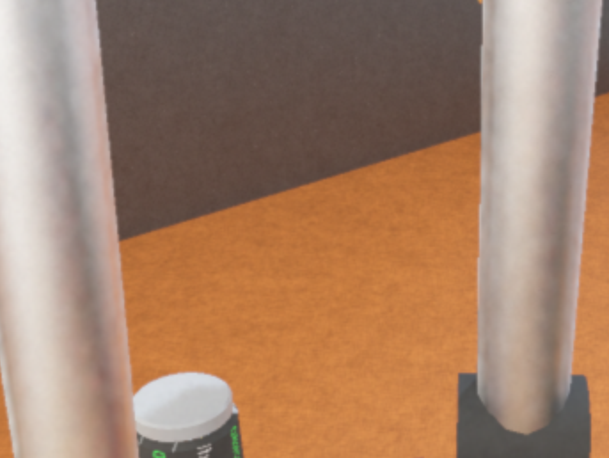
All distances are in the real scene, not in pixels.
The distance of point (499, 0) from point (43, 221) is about 24 centimetres.
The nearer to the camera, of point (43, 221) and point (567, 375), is point (43, 221).
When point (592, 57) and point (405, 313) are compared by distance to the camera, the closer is point (592, 57).
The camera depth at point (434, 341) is 238 centimetres.
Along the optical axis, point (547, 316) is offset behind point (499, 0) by 7 centimetres.
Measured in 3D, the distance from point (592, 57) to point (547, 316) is 15 centimetres.
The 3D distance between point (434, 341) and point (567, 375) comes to 182 centimetres.
